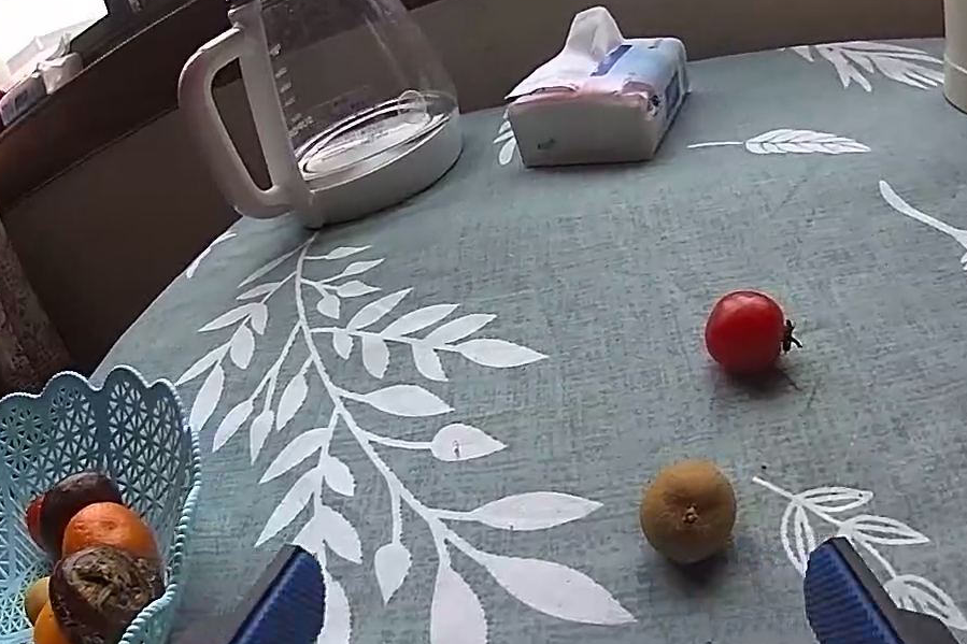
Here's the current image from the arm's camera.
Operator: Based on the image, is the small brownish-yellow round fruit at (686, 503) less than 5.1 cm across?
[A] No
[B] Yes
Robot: B
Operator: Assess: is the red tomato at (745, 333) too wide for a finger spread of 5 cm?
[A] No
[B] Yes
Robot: A
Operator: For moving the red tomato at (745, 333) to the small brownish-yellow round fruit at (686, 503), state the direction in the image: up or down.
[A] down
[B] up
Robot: A
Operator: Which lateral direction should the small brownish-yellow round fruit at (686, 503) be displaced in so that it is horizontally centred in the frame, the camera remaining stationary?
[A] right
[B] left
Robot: B
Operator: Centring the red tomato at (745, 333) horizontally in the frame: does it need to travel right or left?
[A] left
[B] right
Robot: A
